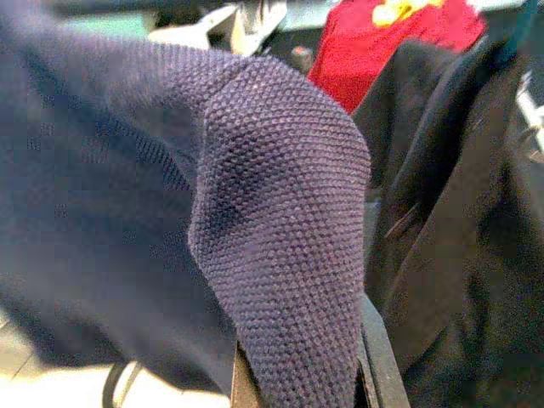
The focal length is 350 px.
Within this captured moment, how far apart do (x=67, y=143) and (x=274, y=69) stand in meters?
0.082

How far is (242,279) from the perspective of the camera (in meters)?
0.063

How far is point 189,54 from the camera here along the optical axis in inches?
2.66

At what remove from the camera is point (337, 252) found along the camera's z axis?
6.1 centimetres

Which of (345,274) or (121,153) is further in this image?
(121,153)

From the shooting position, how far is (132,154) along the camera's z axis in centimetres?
10.1

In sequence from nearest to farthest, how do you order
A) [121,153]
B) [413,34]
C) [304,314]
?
[304,314]
[121,153]
[413,34]

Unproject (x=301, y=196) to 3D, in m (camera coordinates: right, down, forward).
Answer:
(0.005, 0.000, 0.060)

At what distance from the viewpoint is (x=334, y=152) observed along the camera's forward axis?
6.4 cm

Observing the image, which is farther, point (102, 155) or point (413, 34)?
point (413, 34)

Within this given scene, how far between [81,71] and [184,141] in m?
0.041

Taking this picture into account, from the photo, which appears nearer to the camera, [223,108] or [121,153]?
[223,108]

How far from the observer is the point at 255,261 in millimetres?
62

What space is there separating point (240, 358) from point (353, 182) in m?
0.040

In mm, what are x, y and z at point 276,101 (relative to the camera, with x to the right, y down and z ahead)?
(1, -17, 61)

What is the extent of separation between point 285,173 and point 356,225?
17mm

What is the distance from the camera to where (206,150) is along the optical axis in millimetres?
63

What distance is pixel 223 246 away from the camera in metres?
0.067

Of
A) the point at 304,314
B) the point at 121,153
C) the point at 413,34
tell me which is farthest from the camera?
the point at 413,34

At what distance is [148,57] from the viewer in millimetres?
72

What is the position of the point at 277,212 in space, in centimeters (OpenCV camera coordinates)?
(0.1, 0.2, 6.1)
